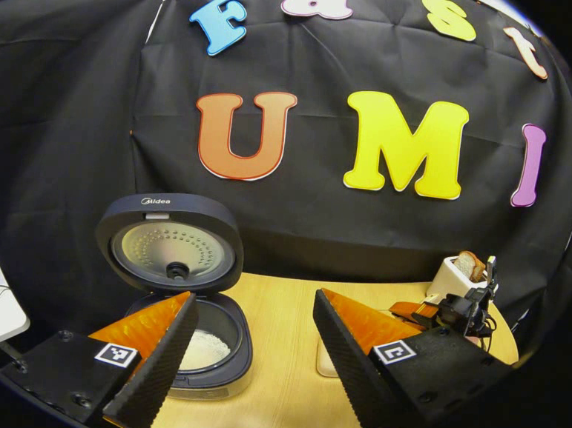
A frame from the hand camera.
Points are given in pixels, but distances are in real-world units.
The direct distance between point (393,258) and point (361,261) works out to 3.8in.
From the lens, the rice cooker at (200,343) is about 15.3in away.
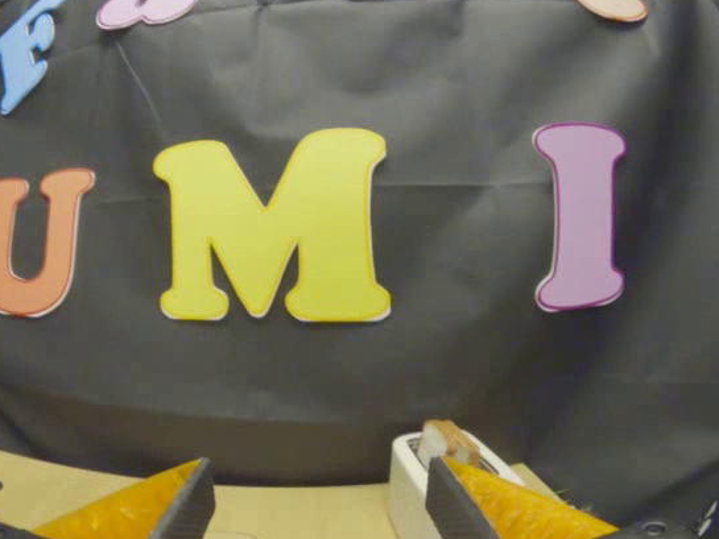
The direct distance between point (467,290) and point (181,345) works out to 17.1in.
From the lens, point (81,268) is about 24.8in away.
